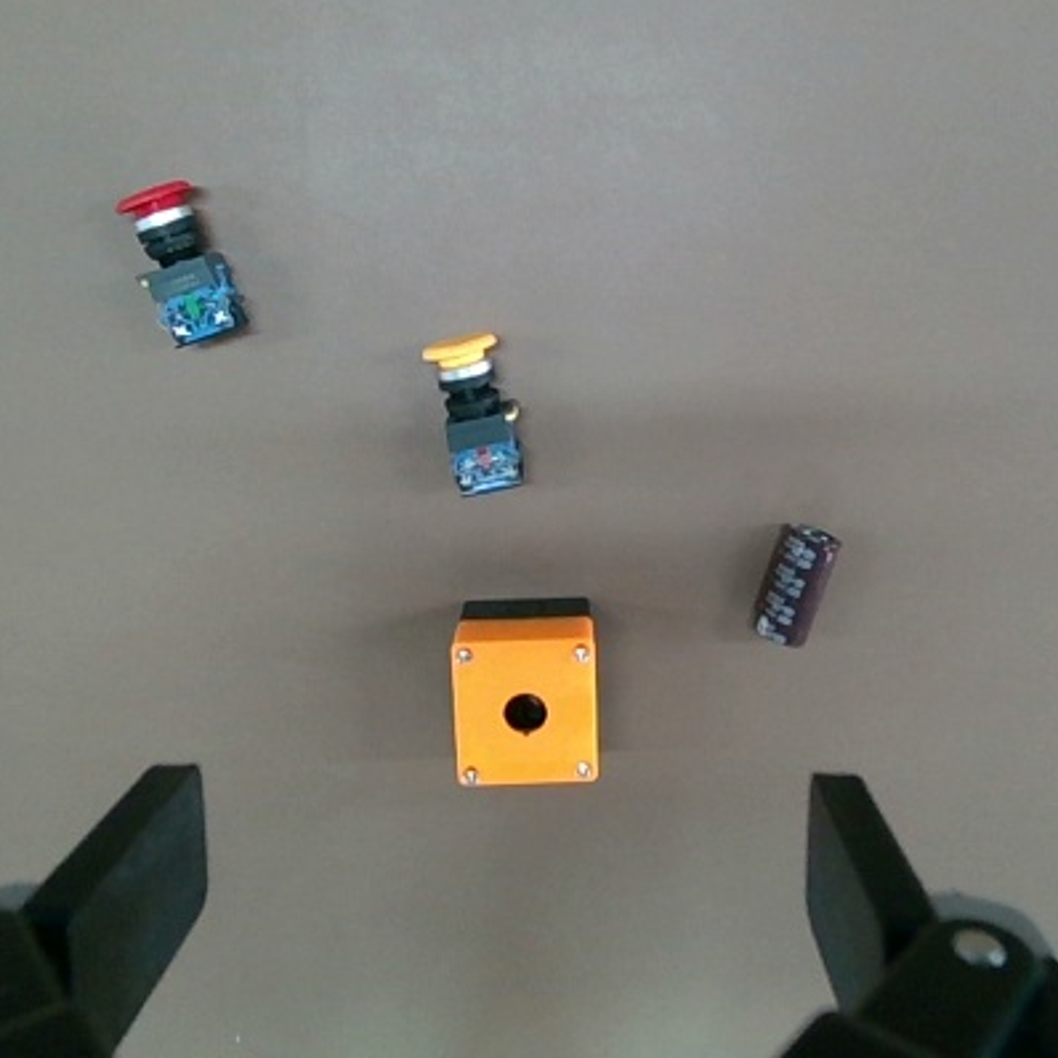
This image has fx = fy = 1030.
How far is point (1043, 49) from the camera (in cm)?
52.5
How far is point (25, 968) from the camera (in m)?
0.107
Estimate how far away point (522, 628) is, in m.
0.530
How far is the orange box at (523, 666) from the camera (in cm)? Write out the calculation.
True span ≈ 9.2 cm
Edge pixels: (522, 602), (527, 783)
Apparent span = √((527 - 522)² + (783 - 602)²) = 181 px
Depth = focal length × true span / apparent span = 1030 × 9.2 / 181 = 52.4 cm
